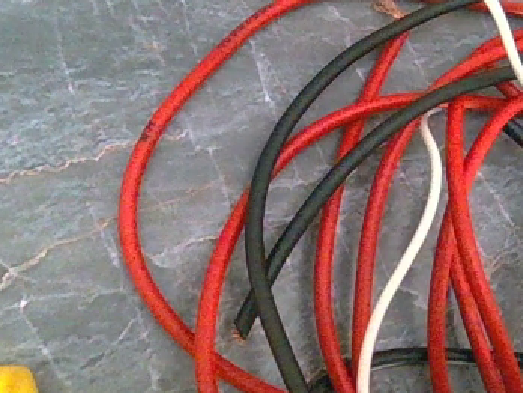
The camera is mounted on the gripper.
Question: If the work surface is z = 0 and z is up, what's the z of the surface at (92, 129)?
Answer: 0 mm

